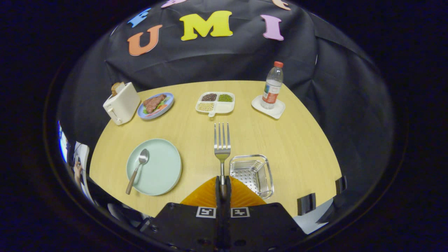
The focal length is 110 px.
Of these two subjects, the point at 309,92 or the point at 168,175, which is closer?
the point at 168,175

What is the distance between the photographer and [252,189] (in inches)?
9.07

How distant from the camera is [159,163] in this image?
0.276 metres

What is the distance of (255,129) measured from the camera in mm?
375

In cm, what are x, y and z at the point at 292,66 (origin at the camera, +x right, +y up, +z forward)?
(50.9, 55.0, 63.0)

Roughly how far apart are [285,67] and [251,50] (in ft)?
0.979

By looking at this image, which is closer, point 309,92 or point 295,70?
point 295,70

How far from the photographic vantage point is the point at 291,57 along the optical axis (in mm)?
572

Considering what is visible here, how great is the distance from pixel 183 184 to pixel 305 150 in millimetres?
384

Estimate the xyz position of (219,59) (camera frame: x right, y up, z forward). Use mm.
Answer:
(-56, 554, 653)

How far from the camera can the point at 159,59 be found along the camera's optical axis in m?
0.570

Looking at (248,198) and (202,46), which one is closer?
(248,198)

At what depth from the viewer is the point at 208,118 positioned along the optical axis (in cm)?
42.3

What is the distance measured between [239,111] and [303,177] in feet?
1.192

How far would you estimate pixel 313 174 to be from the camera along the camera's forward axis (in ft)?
0.772

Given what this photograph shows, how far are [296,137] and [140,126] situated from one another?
636 mm

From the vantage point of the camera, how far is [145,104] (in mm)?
458

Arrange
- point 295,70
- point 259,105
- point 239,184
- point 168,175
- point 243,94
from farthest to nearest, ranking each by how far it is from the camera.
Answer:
point 295,70 > point 243,94 > point 259,105 > point 168,175 > point 239,184

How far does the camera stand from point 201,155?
312 mm

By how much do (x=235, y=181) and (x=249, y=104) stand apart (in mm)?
418

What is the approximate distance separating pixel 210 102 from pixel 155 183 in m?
0.403

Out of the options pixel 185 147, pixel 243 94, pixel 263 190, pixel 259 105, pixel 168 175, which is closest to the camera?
pixel 263 190

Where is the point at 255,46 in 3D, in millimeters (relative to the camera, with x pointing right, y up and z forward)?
(197, 659, 559)
